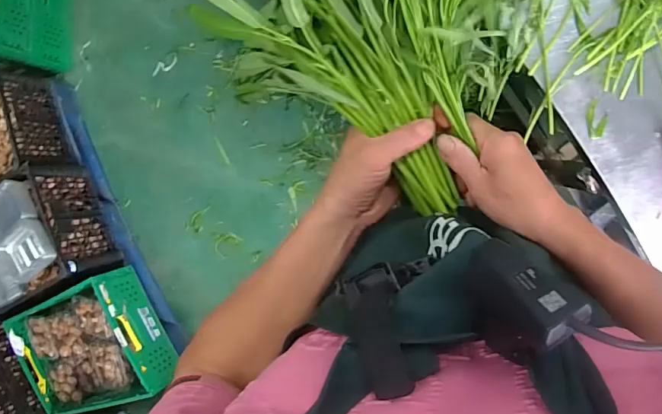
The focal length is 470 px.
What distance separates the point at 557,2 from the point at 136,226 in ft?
5.00

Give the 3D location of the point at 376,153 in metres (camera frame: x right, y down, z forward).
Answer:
(0.039, -0.046, 0.399)

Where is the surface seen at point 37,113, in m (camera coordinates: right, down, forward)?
(-1.043, -0.272, 1.398)

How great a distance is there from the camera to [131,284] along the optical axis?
54.95 inches

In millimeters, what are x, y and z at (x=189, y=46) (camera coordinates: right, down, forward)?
(-504, -544, 1522)

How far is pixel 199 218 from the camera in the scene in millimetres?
1558

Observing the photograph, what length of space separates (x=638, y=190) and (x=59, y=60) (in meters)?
1.90

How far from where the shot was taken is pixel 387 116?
413 mm

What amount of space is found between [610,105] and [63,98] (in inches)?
69.23

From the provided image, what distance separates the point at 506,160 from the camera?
37.2cm

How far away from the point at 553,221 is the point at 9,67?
1.83 meters

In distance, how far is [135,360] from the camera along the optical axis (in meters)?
1.25

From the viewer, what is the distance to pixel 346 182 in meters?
0.42

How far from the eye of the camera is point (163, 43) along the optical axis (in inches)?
61.00

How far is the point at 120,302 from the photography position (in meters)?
1.30

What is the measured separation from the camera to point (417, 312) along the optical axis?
259 millimetres
